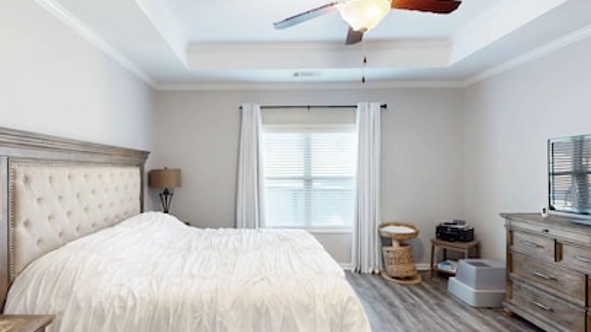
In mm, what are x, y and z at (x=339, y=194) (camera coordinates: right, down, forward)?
(555, 407, 4771)

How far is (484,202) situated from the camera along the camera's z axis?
4.45 meters

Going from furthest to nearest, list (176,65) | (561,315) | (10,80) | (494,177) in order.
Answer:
(494,177) > (176,65) > (561,315) > (10,80)

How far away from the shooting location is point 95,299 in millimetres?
1653

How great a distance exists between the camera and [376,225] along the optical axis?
15.1ft

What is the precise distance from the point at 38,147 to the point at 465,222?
472 centimetres

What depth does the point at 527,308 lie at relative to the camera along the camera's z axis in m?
3.16

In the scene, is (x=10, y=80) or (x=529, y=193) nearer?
(x=10, y=80)

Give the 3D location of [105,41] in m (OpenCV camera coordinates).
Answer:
(-1.70, -1.11, 2.85)

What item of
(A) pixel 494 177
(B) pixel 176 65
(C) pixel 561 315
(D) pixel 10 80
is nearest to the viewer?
(D) pixel 10 80

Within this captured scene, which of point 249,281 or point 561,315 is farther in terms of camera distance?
point 561,315

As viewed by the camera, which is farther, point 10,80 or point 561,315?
point 561,315

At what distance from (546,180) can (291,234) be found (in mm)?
2485

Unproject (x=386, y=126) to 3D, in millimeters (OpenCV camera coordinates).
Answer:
(1178, -519, 4748)

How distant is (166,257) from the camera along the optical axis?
2387 millimetres

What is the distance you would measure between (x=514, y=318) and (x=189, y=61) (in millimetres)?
4127

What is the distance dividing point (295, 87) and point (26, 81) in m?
3.19

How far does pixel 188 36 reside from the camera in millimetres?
3519

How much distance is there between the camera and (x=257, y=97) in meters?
4.57

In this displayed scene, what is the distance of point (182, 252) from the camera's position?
8.36 ft

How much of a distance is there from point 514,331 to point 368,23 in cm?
283

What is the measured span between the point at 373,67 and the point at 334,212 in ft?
6.38

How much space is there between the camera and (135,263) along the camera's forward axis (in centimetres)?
214
